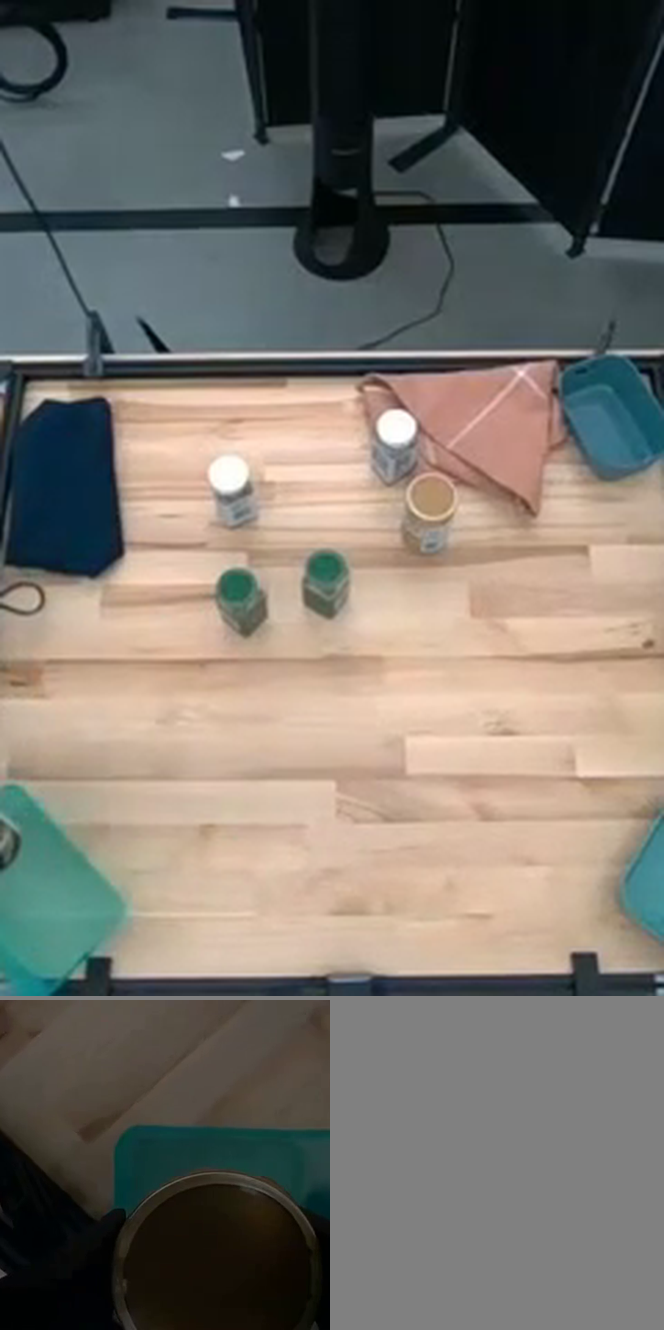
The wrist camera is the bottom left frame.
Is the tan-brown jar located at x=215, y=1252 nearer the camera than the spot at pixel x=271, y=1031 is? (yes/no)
yes
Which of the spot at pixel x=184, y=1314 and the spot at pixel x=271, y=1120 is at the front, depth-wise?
the spot at pixel x=184, y=1314
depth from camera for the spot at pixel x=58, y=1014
9.7 in
